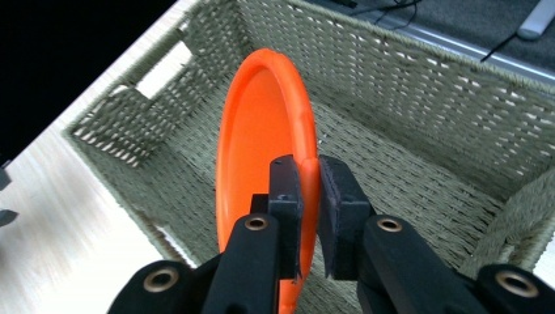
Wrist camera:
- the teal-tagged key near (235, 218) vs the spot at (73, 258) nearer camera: No teal-tagged key visible.
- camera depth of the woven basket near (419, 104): 28.5 cm.
